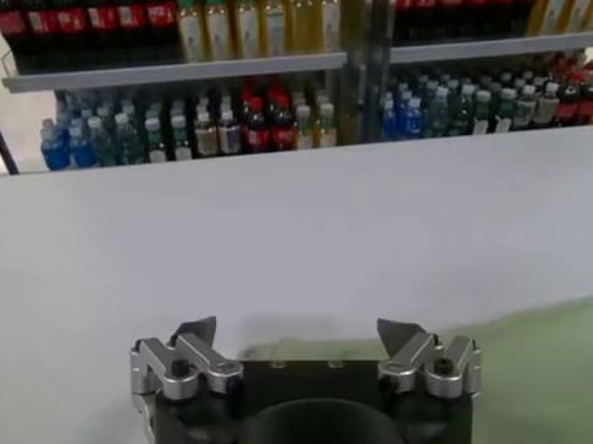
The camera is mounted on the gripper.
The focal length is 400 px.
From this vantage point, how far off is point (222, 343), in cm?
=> 24.6 cm
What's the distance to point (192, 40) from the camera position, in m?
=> 0.996 m
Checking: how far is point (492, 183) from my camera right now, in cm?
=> 39.4 cm
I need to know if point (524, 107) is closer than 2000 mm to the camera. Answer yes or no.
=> Yes
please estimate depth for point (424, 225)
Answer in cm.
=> 34.2 cm
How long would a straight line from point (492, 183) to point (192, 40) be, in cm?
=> 86.2 cm
